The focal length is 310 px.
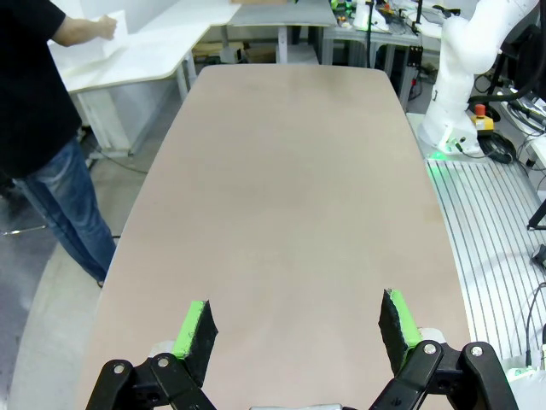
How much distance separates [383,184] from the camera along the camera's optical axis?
0.59 metres

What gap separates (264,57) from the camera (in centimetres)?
226.6

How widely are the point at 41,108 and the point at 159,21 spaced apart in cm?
170.4

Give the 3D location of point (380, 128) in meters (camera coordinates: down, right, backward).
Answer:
(-0.201, 0.265, -0.711)

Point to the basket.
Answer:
(112,43)

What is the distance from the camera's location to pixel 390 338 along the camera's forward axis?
0.11m

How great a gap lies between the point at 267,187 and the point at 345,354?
0.34 metres

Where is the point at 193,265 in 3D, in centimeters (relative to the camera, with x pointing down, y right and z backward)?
(9.0, -13.1, -49.2)

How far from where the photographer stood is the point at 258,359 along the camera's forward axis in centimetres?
39.4

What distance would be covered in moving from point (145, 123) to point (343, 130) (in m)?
2.07

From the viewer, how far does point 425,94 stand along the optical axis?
2.40 meters

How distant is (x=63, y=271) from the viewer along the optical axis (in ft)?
4.99

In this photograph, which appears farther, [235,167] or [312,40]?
[312,40]

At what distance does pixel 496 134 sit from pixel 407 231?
766 mm

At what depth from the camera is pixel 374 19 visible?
1.66 metres

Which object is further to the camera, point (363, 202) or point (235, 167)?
point (235, 167)

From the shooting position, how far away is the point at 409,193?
57.4 cm

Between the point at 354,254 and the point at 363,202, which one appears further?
the point at 363,202
